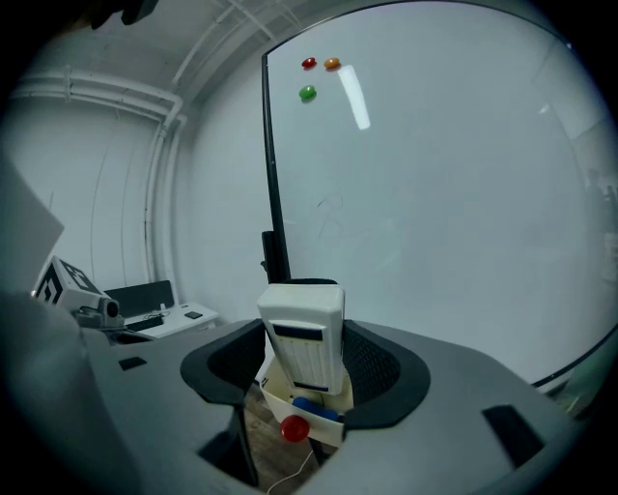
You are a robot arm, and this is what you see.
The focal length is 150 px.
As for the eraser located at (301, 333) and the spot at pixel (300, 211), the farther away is the spot at pixel (300, 211).
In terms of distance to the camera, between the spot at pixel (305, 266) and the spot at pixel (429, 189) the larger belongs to the spot at pixel (305, 266).
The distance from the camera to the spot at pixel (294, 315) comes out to 3 inches.
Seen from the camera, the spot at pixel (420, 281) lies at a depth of 5 inches.
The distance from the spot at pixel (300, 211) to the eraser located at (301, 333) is 6 inches.
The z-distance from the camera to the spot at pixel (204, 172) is 42 inches.
